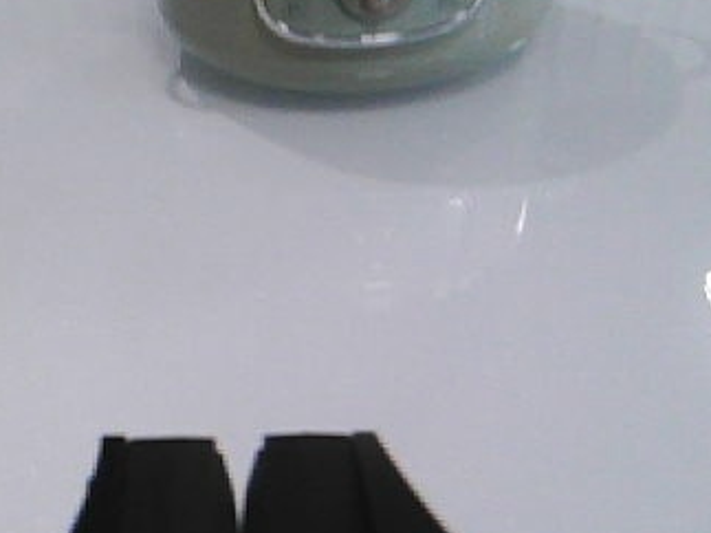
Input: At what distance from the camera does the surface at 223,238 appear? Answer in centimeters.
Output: roughly 51.1 cm
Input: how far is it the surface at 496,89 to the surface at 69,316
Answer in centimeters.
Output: roughly 29.6 cm
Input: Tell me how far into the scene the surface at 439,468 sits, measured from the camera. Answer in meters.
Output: roughly 0.383 m
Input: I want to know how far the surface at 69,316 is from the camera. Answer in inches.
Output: roughly 18.3 in
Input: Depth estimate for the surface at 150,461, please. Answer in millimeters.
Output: roughly 108 mm
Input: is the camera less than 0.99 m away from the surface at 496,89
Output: yes
